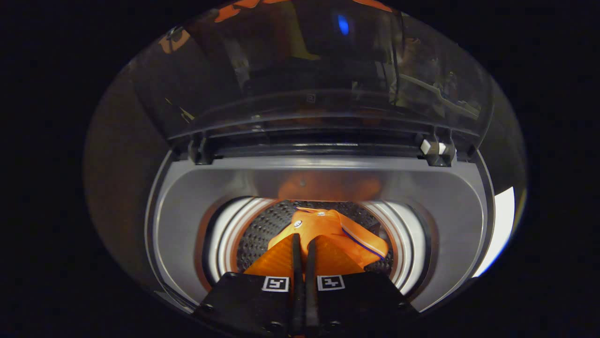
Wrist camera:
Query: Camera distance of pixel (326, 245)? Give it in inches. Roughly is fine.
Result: Approximately 4 inches.
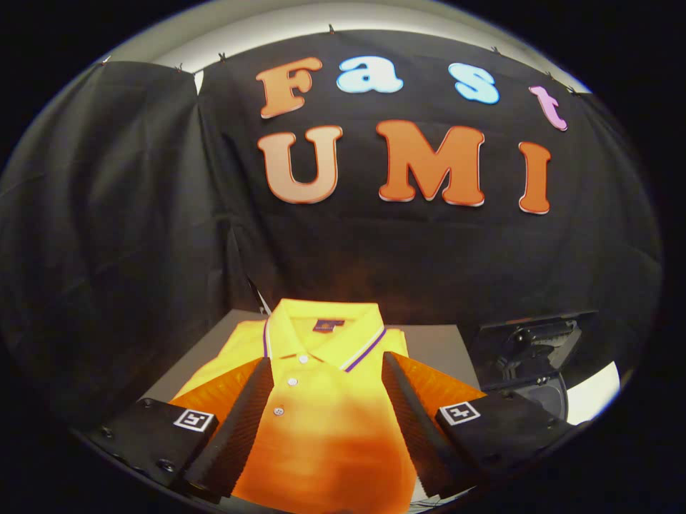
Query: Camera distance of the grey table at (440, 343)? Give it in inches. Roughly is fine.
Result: Approximately 13 inches.
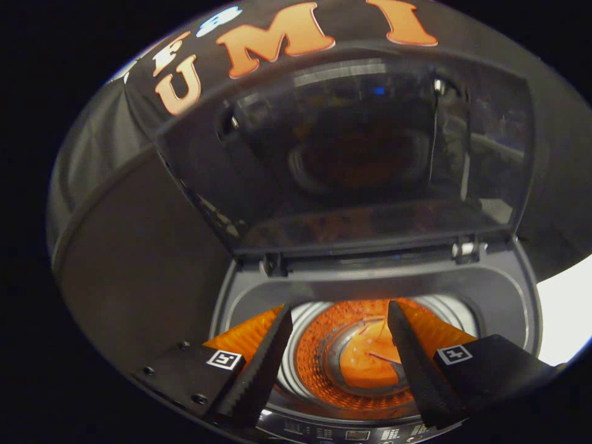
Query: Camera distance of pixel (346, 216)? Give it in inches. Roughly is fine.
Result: Approximately 9 inches.
